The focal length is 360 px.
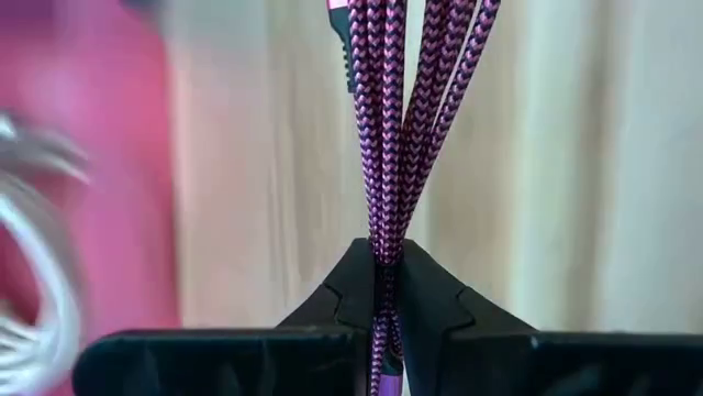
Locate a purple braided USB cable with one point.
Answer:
[387,131]

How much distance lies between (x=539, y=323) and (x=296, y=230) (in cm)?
13.8

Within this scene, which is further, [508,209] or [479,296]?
[508,209]

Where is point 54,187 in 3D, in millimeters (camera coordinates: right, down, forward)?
(-167, -7, 196)

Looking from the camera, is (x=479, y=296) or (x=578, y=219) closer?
(x=479, y=296)

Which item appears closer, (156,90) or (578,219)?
(578,219)

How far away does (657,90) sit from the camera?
16.8cm

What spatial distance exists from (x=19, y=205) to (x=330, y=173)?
14.9cm

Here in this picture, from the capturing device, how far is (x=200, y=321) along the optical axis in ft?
0.687

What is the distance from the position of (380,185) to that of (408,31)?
126 mm

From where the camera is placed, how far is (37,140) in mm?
185

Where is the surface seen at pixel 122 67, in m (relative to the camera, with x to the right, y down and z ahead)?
(-0.134, -0.077, 0.203)

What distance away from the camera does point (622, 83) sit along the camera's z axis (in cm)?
17.0

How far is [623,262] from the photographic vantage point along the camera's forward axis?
0.176 m

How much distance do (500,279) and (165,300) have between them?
183mm

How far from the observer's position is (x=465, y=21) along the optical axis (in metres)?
0.072

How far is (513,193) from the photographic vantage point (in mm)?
181

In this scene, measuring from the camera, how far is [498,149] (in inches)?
7.10
